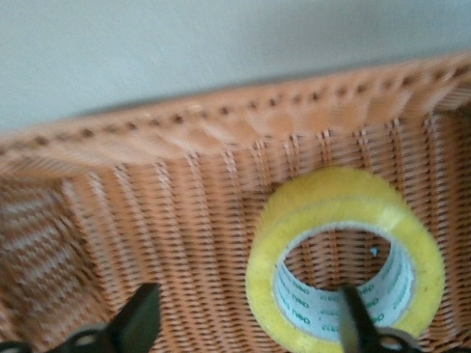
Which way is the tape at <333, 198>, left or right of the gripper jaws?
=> Right.
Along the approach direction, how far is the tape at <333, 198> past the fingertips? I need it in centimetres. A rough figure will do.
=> Approximately 5 cm.
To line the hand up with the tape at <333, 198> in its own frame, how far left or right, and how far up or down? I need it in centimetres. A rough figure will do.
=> 4 cm to the right; 4 cm up.
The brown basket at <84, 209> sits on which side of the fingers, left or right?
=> Left.
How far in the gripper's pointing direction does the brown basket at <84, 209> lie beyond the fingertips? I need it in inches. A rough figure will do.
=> Approximately 4 in.
